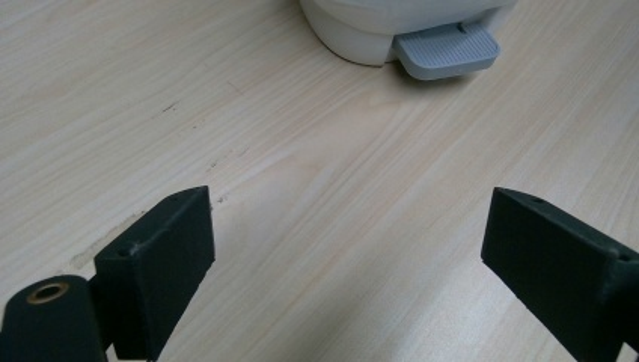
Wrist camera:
the spot at (476,124) or the spot at (478,240) in front: spot at (478,240)
range to the spot at (386,38) (cm): 22.2
the spot at (480,326) distance from viewpoint (cm): 17.0
the spot at (460,18) range from camera (cm): 21.6
camera range to the spot at (451,49) (cm): 22.2
